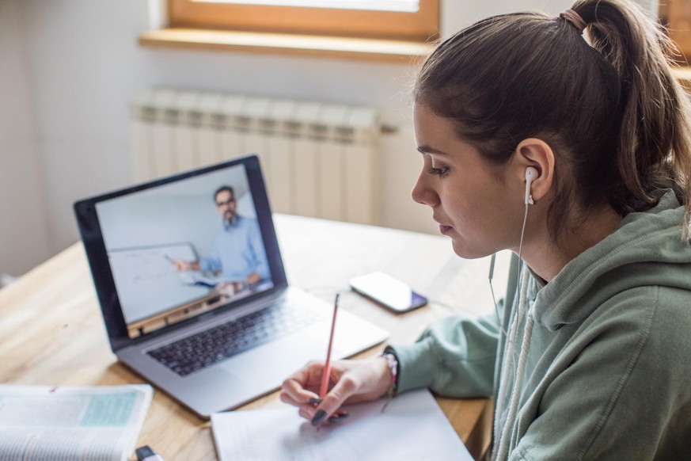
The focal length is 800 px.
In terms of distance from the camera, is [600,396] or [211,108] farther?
[211,108]

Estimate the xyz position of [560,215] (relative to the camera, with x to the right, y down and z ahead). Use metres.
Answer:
(0.24, -0.02, 0.89)

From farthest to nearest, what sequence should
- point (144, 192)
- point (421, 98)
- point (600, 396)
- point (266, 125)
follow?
point (266, 125) > point (144, 192) > point (421, 98) > point (600, 396)

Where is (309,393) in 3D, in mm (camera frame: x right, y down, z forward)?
(-49, 219, 1078)

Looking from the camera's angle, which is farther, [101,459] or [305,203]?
[305,203]

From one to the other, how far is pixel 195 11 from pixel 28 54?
67 cm

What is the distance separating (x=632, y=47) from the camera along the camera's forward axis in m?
0.87

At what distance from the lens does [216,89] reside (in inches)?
103

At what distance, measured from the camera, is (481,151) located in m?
0.88

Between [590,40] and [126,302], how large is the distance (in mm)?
766

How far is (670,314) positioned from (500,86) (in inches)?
11.2

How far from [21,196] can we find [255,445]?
7.43 ft

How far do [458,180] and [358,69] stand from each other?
155 cm

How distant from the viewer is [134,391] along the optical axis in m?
1.12

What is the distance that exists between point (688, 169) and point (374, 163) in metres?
1.53

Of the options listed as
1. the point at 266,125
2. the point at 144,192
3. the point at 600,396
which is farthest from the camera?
the point at 266,125

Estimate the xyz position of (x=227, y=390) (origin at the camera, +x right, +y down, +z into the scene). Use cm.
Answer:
(-17, 23, 113)

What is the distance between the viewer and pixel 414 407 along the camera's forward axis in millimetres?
1109

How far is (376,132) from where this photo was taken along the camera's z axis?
237cm

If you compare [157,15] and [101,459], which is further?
[157,15]

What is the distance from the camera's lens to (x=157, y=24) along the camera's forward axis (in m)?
2.68

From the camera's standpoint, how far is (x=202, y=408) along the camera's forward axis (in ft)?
3.58

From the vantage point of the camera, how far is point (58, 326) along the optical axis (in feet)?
4.32
